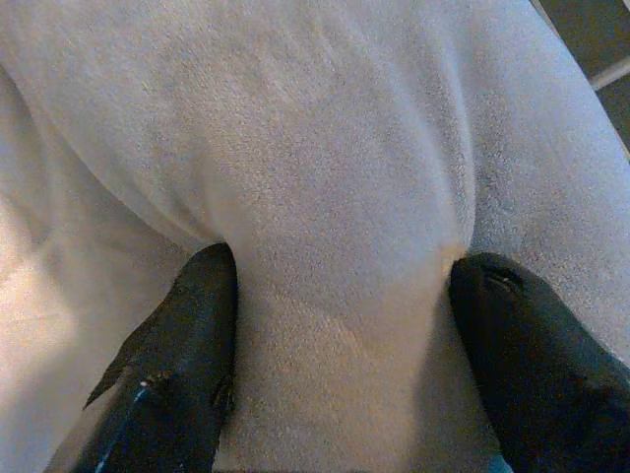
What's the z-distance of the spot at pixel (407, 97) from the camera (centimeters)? approx. 9.0 cm
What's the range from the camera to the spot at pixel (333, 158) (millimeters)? approx. 81 mm
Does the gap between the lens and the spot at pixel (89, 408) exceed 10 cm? no
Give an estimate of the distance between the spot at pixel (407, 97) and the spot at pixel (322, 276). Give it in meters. approx. 0.045 m
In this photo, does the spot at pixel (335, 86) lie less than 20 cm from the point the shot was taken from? yes
